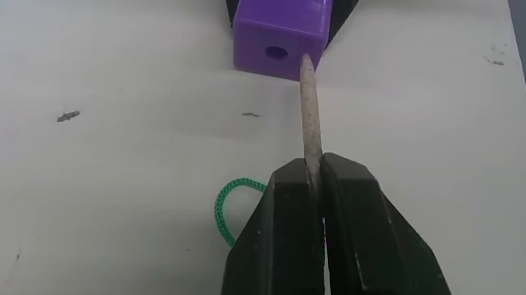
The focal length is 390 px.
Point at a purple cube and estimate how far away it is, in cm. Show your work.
Position in the image: (283, 11)
Endpoints: (238, 8), (328, 27)
Size in the image = √((328 - 238)² + (27 - 8)²) = 92 px
Real size ≈ 2.8 cm
Distance = focal length × real size / size in the image = 390 × 2.8 / 92 = 11.9 cm
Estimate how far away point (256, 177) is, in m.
0.126
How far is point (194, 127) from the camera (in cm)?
13.2
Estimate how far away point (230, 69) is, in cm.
14.1
